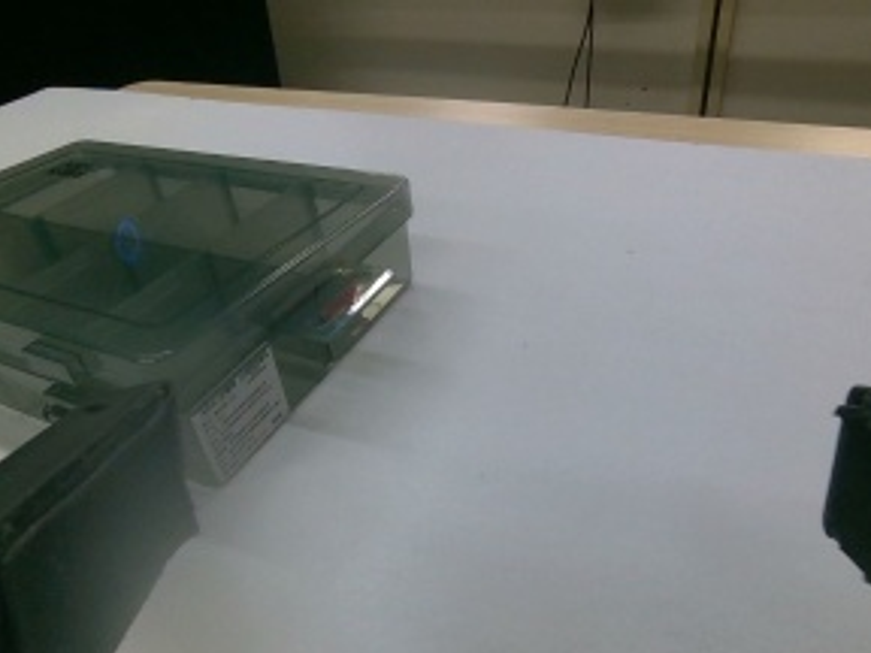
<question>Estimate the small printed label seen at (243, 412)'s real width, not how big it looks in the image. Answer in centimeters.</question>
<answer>Close to 3.1 cm.</answer>
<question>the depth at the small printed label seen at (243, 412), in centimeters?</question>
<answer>20.0 cm or so.</answer>
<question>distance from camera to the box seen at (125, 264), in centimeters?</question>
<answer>24.2 cm, roughly.</answer>
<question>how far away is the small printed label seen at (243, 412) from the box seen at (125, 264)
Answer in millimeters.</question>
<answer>Roughly 88 mm.</answer>
